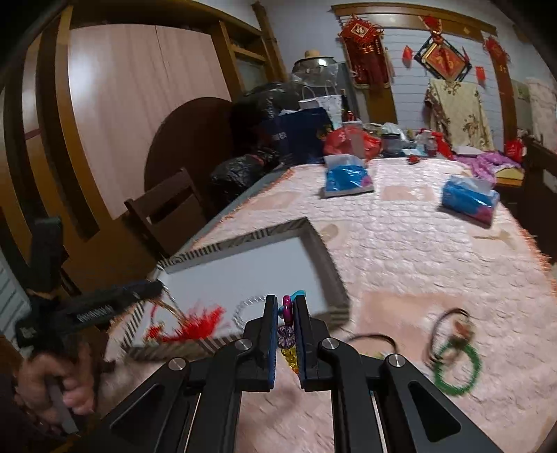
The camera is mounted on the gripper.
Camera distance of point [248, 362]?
~7.5 cm
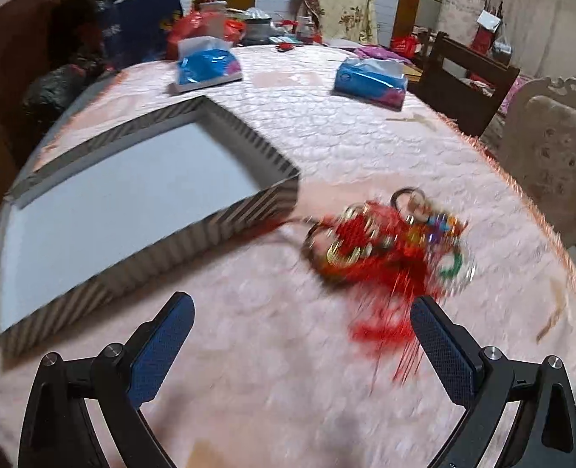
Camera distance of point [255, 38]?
~66.7 cm
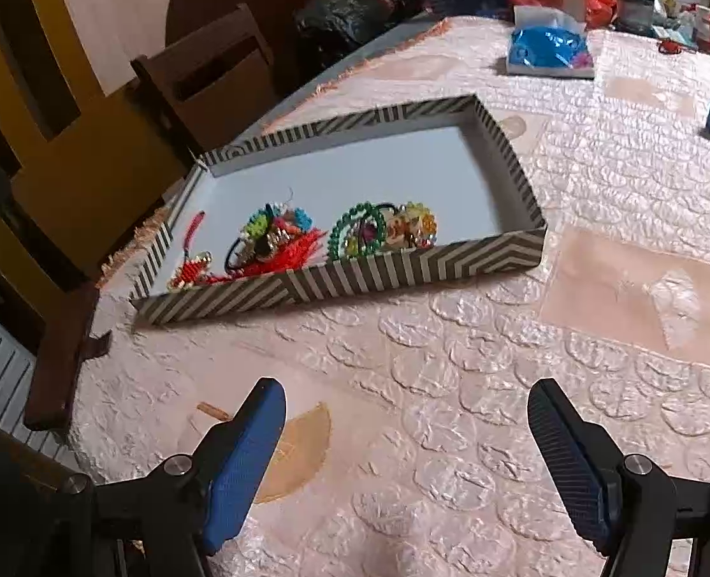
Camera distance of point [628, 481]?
~6.1 cm
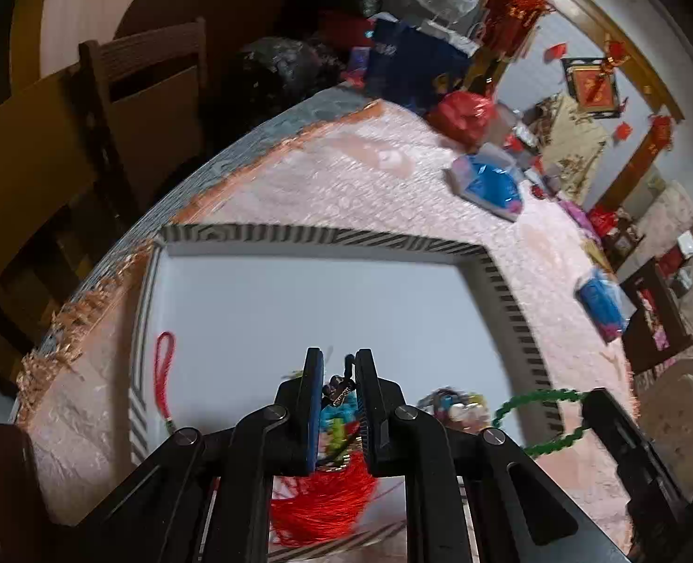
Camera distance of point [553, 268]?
~43.1 cm
